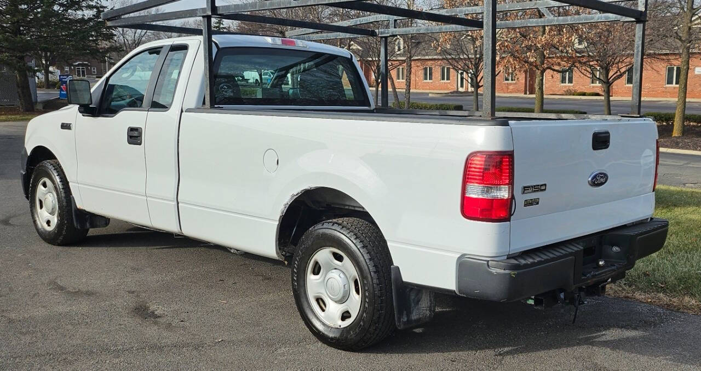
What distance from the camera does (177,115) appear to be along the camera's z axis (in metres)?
5.16

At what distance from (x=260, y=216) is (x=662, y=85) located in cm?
5174

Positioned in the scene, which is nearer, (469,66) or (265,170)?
(265,170)

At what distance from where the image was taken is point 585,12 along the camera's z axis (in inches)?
750

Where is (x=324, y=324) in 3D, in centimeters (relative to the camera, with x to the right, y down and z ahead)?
(-16, 86, 426)

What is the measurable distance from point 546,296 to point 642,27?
2.45 metres

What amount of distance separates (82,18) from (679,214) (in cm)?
2825

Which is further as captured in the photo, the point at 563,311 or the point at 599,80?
the point at 599,80

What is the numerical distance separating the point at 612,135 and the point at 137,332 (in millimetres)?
3208

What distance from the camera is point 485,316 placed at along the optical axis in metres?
4.87

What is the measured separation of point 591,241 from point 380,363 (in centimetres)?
144

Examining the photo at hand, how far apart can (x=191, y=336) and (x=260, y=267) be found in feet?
5.61

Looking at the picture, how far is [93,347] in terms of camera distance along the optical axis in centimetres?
418

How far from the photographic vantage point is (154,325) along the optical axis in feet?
15.0

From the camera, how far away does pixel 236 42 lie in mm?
5598

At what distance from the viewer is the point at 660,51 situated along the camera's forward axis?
999 inches

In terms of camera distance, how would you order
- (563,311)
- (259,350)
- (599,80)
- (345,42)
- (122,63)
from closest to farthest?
(259,350) → (563,311) → (122,63) → (599,80) → (345,42)

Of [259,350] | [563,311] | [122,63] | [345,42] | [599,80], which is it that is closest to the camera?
[259,350]

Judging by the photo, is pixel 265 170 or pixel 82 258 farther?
pixel 82 258

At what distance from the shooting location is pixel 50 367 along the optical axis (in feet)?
12.7

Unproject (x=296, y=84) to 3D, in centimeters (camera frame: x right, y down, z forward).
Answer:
(-47, -87, 592)

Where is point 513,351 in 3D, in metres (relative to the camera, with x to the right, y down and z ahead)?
(1.01, 1.02, 4.22)

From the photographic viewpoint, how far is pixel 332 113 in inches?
167
